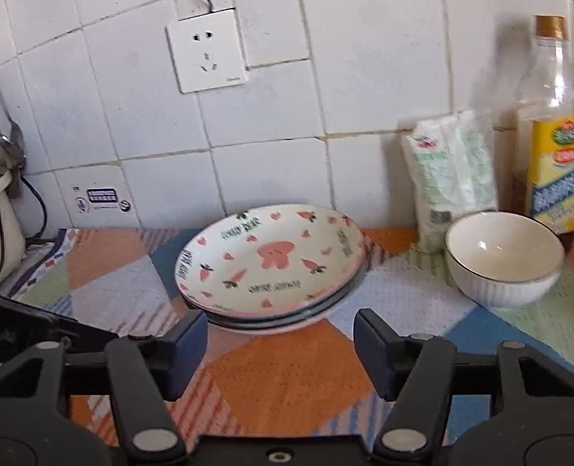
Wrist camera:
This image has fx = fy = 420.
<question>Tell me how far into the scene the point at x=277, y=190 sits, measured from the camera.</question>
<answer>54.8cm</answer>
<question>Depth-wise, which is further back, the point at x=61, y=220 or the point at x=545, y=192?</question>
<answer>the point at x=61, y=220</answer>
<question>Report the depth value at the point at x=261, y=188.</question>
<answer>55.2cm</answer>
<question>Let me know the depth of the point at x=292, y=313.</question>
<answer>36.2cm</answer>
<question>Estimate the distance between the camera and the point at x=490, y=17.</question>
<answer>36.8cm</answer>
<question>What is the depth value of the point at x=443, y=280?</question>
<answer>42.6cm</answer>
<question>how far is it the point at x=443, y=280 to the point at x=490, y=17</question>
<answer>29.1cm</answer>
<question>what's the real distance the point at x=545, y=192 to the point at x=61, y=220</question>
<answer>74.1cm</answer>
